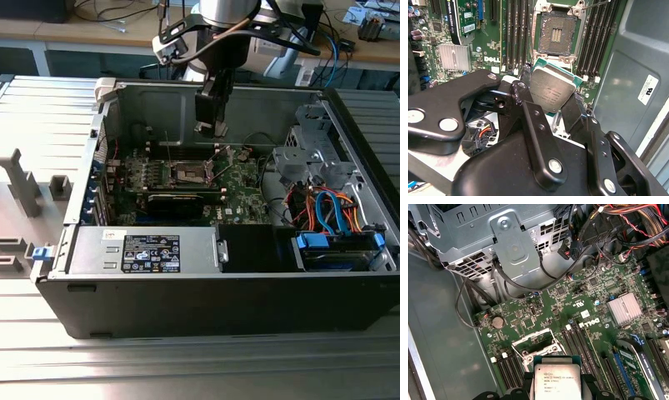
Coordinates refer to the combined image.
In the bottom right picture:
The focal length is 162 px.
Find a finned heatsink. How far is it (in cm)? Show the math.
Position in the image: (625, 309)
Edges: (612, 315), (637, 303)
Apparent size = √((637 - 612)² + (315 - 303)²) = 28 px
True size ≈ 4.7 cm
Depth = focal length · true size / apparent size = 162 · 4.7 / 28 = 27.2 cm
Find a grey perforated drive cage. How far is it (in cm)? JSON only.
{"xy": [510, 241], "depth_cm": 20.5}
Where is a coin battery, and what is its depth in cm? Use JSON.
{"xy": [497, 322], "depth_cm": 27.9}
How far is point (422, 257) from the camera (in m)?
0.214
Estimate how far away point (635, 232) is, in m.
0.255
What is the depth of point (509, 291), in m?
0.301
